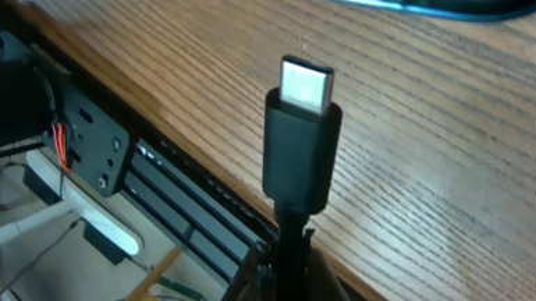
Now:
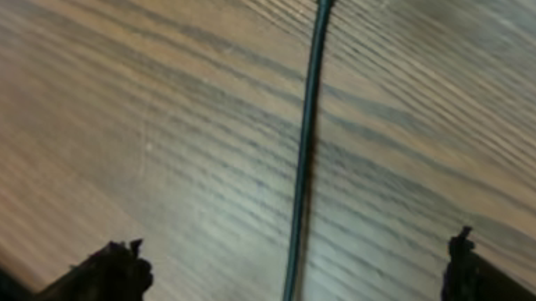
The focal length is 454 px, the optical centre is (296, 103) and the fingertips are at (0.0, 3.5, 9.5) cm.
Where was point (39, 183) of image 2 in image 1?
[213, 81]
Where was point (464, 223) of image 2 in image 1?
out of view
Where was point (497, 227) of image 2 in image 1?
out of view
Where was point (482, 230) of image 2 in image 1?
out of view
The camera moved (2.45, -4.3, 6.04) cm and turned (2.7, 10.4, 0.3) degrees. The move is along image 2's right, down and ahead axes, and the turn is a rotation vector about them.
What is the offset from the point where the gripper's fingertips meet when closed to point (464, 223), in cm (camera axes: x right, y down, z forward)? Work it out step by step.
Same point in image 1: out of view, so can't triangulate
Depth by eye ~ 18.1 cm
Right of the camera = (x - centre x) * depth / focal length = (464 - 296) * 18.1 / 454 = 6.7 cm
Down from the camera = (y - centre y) * depth / focal length = (223 - 103) * 18.1 / 454 = 4.8 cm
From the fingertips = (right, down, depth) - fingertips = (6.7, 4.8, 18.1) - (0.0, 3.5, 9.5) = (6.7, 1.3, 8.6) cm
Would closing now pinch that exact spot? no
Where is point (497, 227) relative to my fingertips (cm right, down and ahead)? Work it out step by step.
Same point in image 1: out of view, so can't triangulate
Depth by eye ~ 17.8 cm
Right of the camera = (x - centre x) * depth / focal length = (497 - 296) * 17.8 / 454 = 7.9 cm
Down from the camera = (y - centre y) * depth / focal length = (227 - 103) * 17.8 / 454 = 4.9 cm
From the fingertips = (right, down, depth) - fingertips = (7.9, 4.9, 17.8) - (0.0, 3.5, 9.5) = (7.9, 1.4, 8.3) cm
Would closing now pinch that exact spot? no
